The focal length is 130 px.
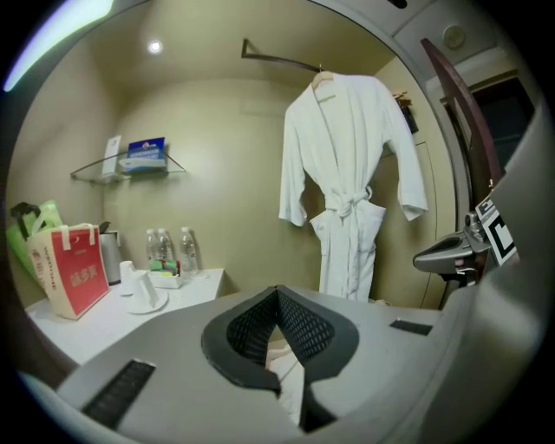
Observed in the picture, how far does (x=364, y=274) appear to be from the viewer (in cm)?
39.7

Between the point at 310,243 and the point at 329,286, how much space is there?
0.28 m

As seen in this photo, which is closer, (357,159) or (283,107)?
(357,159)

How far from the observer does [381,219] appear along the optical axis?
0.36m

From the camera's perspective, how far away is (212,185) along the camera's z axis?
580mm

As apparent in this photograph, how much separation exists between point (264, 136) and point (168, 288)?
825 millimetres

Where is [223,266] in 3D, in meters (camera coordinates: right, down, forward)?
(-0.260, 0.227, 0.598)

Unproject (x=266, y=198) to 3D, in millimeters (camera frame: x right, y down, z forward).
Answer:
(-49, -112, 646)

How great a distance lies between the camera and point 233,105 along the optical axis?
1.926 feet

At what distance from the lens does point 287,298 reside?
0.305 ft

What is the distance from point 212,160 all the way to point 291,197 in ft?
1.40

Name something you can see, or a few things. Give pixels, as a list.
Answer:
- glass shelf (101, 173)
- blue box (143, 154)

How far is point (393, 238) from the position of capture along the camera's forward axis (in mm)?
620

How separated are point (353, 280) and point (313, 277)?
0.34 m

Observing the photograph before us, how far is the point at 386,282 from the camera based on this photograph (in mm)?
638

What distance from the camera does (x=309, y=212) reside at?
70.7 cm

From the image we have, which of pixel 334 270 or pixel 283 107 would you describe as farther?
pixel 283 107

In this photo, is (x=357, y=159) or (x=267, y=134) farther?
(x=267, y=134)
